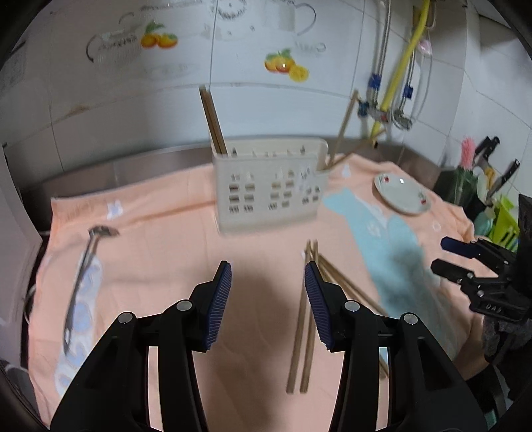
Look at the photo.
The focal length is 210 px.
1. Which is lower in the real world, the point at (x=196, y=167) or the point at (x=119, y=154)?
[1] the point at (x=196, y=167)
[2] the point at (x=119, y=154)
1
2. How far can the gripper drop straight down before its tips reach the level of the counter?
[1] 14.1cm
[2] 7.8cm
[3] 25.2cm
1
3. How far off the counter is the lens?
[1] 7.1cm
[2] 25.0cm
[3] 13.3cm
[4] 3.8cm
2
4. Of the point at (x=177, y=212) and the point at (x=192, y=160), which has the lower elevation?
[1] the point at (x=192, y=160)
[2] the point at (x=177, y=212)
2
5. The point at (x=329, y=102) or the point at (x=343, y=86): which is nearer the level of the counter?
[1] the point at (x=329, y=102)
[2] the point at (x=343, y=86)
1
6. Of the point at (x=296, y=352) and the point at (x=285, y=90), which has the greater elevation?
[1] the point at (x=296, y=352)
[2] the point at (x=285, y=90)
2
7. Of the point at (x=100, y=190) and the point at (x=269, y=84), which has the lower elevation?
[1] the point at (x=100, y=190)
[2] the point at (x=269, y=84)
1
